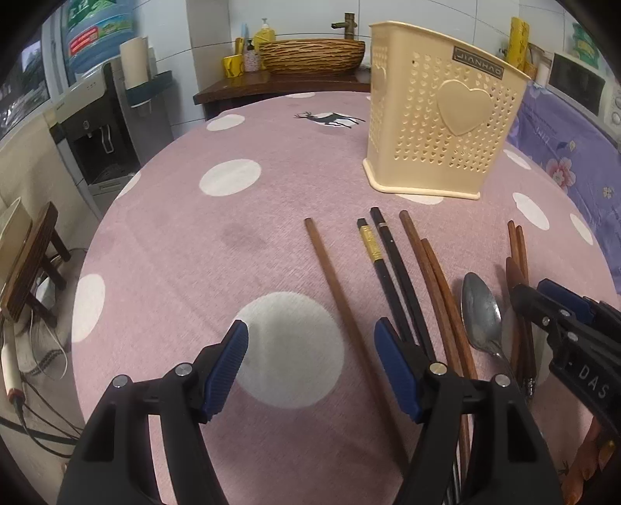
### How much distance separates the camera from the point at (380,288) (mm)? Roughly is fine.
150

### Camera distance of the point at (360,98) (mm)? Roughly is fine.
421

### As seen in the photo, which lies farther from the camera: the point at (277,452) or the point at (455,178)?
point at (455,178)

### what's the real distance the point at (360,98) to the point at (380,288)
[mm] Roughly is fine.
461

### Range to the point at (200,138) (mm)? Roughly is fine.
312

### Distance of the point at (334,329) from the lens (mm)? Roughly is fine.
134

